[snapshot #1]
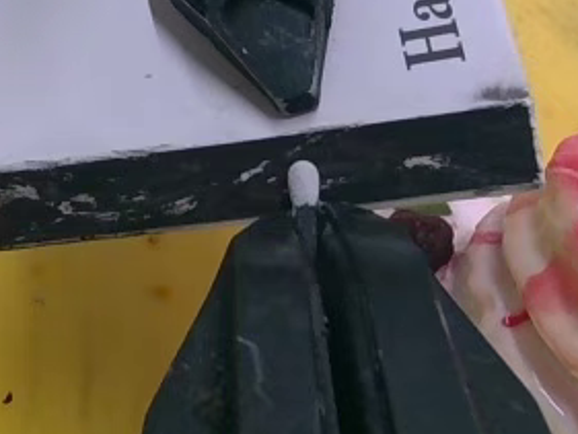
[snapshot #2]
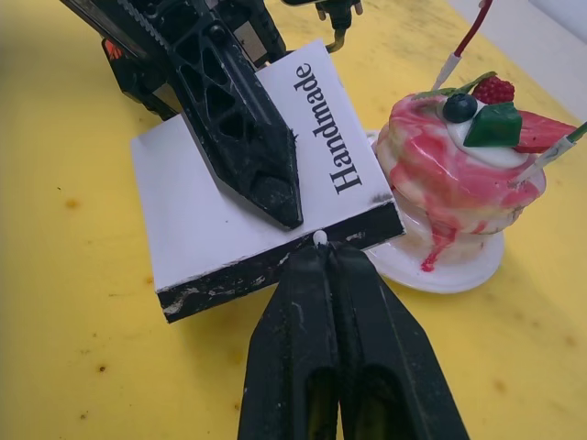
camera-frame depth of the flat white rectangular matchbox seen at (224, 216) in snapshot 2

About 4.7 inches

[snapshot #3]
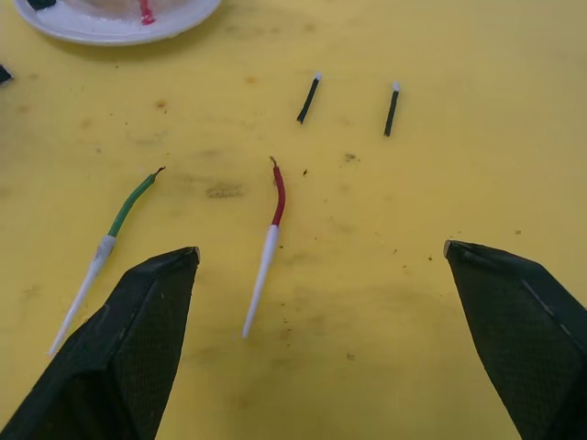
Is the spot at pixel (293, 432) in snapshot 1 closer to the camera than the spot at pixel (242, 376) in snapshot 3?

Yes

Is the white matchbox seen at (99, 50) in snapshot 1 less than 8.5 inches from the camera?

Yes

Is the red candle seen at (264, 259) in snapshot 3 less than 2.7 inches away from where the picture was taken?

No

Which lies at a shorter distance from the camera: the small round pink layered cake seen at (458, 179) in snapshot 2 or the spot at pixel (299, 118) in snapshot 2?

The spot at pixel (299, 118) in snapshot 2

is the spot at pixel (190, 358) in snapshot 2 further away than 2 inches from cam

Yes

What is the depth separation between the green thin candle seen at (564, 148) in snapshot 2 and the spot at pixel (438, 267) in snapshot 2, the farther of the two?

About 1.9 inches

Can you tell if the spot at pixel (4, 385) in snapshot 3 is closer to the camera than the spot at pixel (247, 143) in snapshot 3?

Yes

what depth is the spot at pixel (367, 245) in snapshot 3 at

About 5.8 inches

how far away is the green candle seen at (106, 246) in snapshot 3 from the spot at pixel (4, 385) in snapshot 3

About 2.1 inches

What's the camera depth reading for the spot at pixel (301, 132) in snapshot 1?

About 4.3 inches

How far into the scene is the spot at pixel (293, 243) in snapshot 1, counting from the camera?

About 3.3 inches

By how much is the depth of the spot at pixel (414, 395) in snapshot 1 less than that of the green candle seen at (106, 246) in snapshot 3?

2.8 inches

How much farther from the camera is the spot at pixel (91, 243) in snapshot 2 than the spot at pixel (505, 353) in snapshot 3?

3.5 inches

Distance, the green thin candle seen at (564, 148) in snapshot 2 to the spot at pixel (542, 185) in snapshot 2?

About 1.2 inches

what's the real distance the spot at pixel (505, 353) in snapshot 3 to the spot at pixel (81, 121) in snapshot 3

About 7.7 inches

